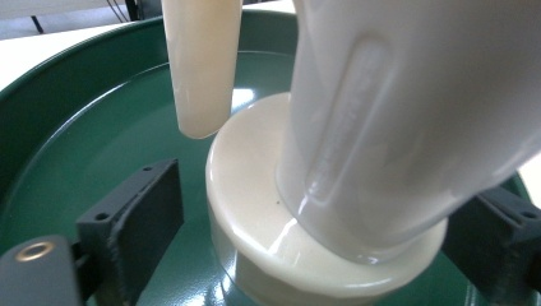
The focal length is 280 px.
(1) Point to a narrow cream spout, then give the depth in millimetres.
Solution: (200,63), 93 millimetres
